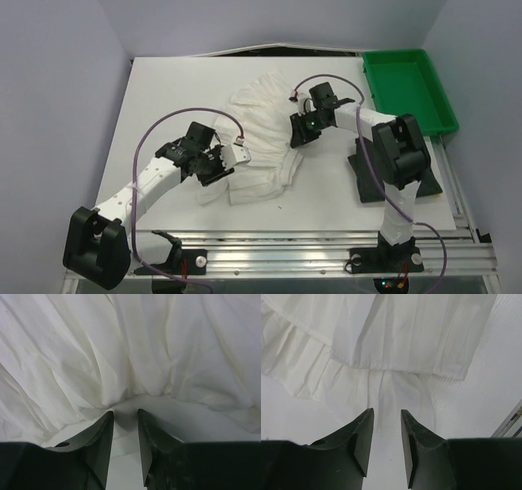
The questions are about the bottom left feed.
Depth of pixel x=87, y=416 minus depth of pixel x=95, y=304? A rough figure will do. Say it as you would aloud.
Answer: Three centimetres.
In this picture, how far from the camera is the skirt at x=162, y=343? A rough figure will do. Say it as you would aloud.
Answer: Twelve centimetres.
Next: pixel x=17, y=419 or pixel x=25, y=310, which is closer to the camera?
Answer: Pixel x=25, y=310.
Looking at this photo, what's the depth of pixel x=100, y=348? A rough figure will do. Say it as you would aloud.
Answer: Fourteen centimetres.
Say the depth of pixel x=84, y=311. A rough figure will do. Say it as you would aloud.
Answer: Thirteen centimetres.
What's the range from the camera to pixel x=216, y=409? A rough figure will do. Say it as you would aloud.
Answer: Thirteen centimetres.
How far does pixel x=87, y=416 sit from the skirt at x=162, y=343? A rough figure will do. Say it as you would aloud.
Answer: Ten centimetres.
